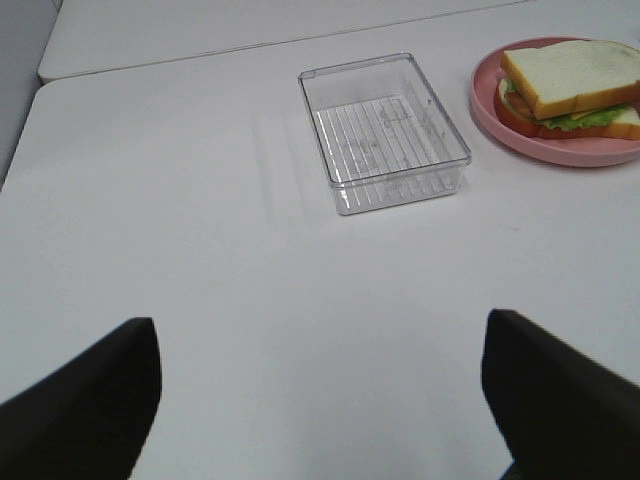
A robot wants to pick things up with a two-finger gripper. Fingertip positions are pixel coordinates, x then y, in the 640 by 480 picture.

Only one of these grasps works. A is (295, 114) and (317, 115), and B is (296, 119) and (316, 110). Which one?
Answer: A

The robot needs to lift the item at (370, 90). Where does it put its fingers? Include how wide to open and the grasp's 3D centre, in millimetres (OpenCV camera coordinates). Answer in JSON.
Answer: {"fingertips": [[409, 130], [459, 121]], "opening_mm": 55, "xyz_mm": [123, -98, 524]}

